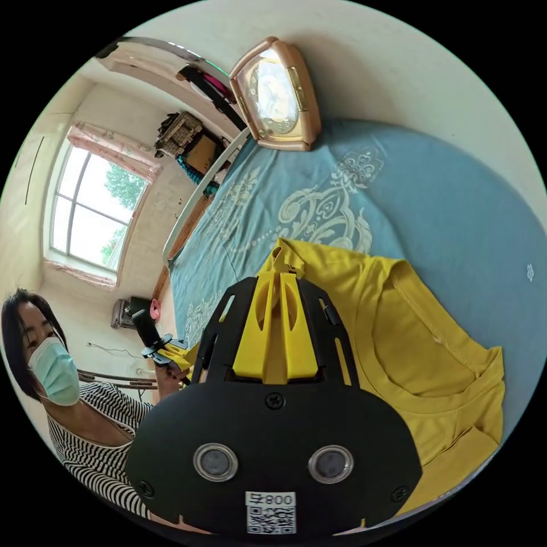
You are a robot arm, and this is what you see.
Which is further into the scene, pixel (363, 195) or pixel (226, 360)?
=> pixel (363, 195)
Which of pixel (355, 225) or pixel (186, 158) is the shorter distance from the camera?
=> pixel (355, 225)
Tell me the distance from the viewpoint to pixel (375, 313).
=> 7.9 inches
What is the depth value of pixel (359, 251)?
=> 9.5 inches
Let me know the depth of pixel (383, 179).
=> 9.0 inches
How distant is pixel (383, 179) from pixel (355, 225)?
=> 4.5 inches
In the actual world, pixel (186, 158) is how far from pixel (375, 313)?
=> 94.8 inches
